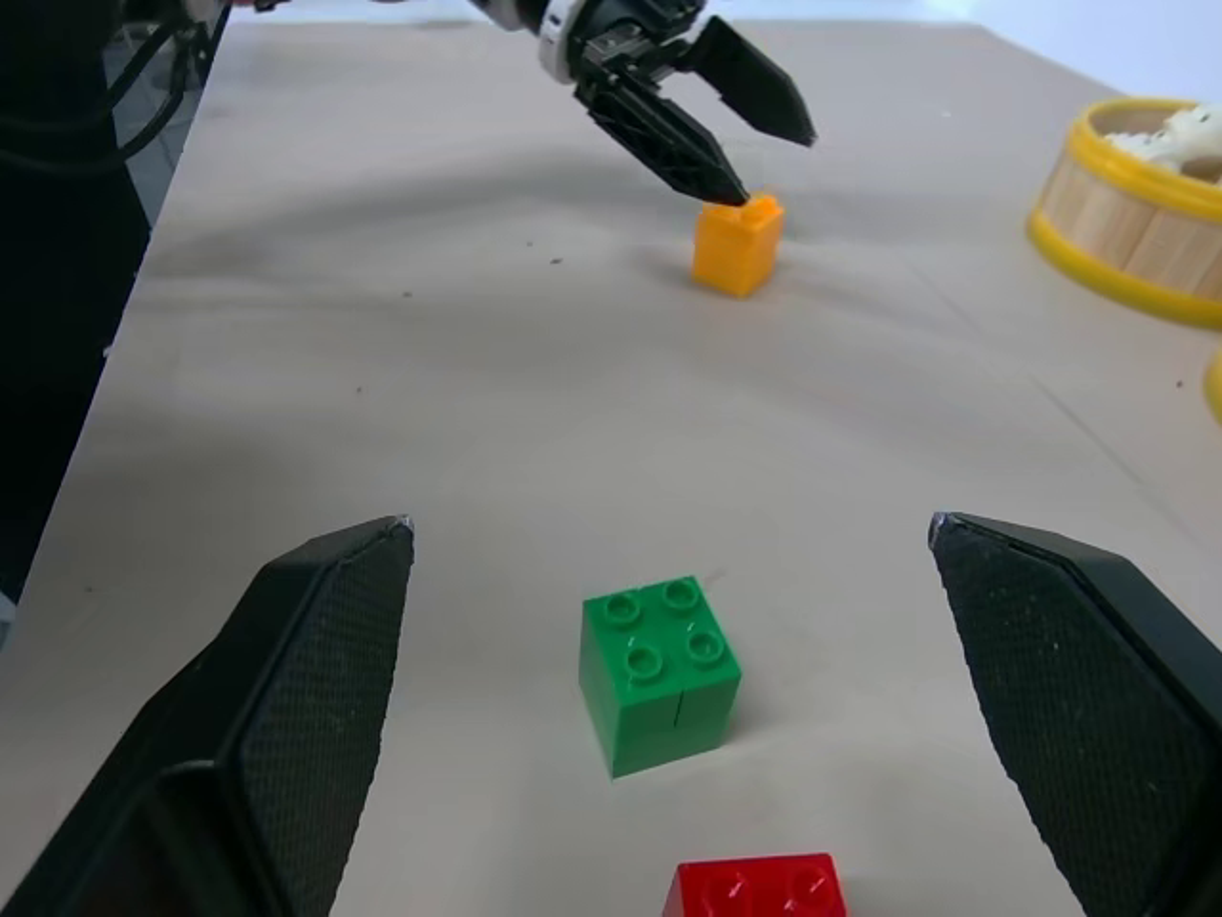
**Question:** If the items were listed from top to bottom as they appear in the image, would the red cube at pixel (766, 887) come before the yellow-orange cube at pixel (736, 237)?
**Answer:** no

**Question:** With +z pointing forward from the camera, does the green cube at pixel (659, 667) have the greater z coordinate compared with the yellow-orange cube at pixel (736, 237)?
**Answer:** no

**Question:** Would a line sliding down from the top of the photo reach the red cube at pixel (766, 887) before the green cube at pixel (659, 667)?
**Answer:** no

